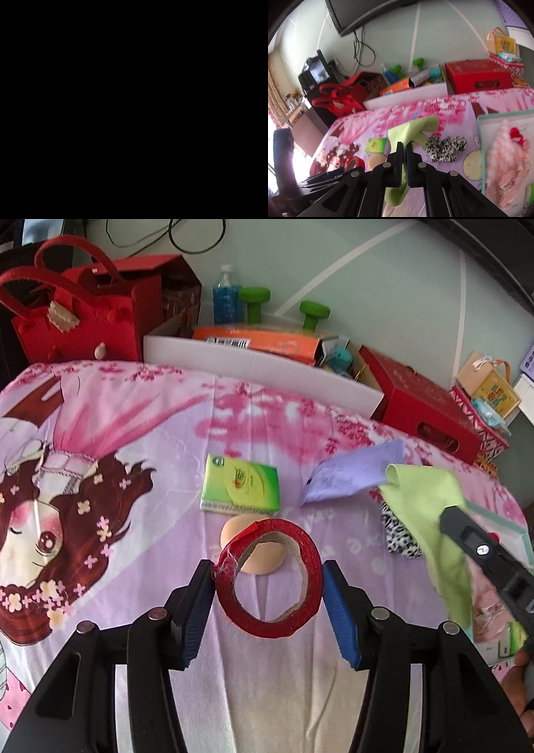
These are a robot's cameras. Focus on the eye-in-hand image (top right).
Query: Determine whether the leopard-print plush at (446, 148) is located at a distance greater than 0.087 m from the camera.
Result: Yes
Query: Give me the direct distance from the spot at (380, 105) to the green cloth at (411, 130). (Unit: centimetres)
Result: 38.3 cm
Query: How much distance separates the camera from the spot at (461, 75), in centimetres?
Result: 34.1 cm
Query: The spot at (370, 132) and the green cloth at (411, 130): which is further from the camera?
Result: The spot at (370, 132)
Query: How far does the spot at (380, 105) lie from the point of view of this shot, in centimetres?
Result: 47.8 cm
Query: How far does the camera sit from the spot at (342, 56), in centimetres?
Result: 62.4 cm
